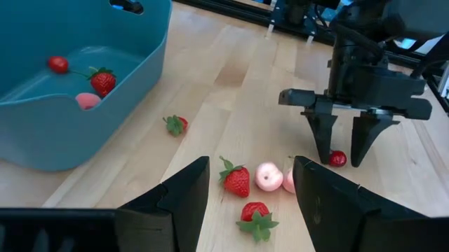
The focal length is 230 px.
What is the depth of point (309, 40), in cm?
58.4
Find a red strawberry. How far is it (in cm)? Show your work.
Pixel: (102, 78)
Edges: (92, 85), (111, 72)
Span in the image = √((111 - 92)² + (85 - 72)²) = 23 px
True span ≈ 3.3 cm
Depth = focal length × true span / span in the image = 230 × 3.3 / 23 = 33.0 cm
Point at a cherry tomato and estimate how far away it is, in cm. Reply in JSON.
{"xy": [58, 63], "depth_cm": 33.6}
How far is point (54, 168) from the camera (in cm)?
23.5
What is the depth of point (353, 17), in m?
0.27
